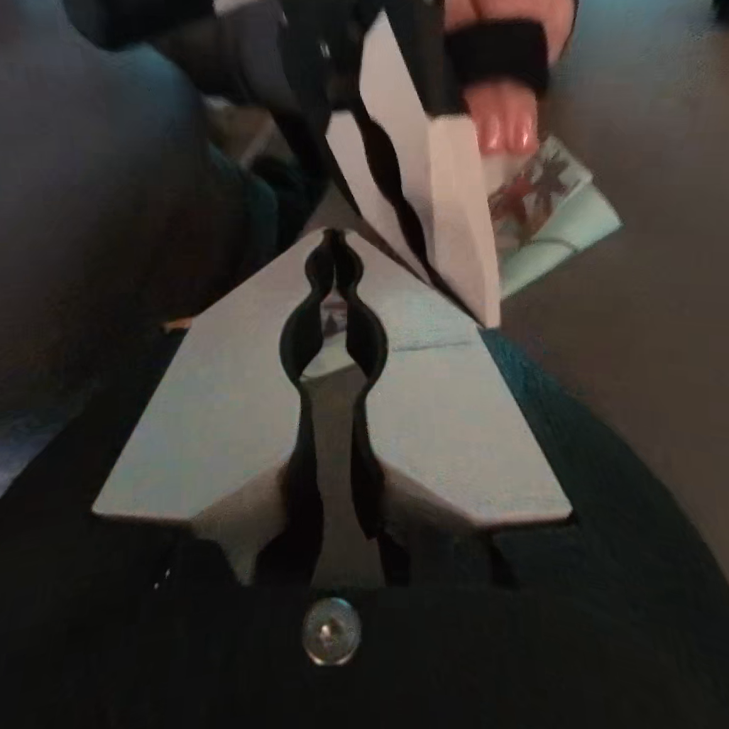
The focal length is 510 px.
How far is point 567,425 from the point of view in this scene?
8.1 cm

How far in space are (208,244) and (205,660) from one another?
353 millimetres

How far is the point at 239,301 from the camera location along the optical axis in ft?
0.332

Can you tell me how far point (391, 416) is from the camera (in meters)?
0.081

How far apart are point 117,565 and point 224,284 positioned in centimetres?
33.8

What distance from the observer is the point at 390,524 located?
0.079 m

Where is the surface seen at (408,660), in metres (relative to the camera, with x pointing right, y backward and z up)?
(0.004, -0.054, -0.027)

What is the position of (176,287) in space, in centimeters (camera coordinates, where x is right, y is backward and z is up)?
(-13.5, -35.0, 5.7)

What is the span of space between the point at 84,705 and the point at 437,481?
4.4cm

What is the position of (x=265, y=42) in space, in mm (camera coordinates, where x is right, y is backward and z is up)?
(-71, -325, 232)

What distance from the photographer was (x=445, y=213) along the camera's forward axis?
0.148 meters

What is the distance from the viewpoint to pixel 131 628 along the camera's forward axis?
54 millimetres

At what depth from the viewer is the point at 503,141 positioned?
0.534 feet

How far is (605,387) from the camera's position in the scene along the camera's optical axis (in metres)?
0.150

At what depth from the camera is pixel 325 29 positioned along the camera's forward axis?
6.48 inches
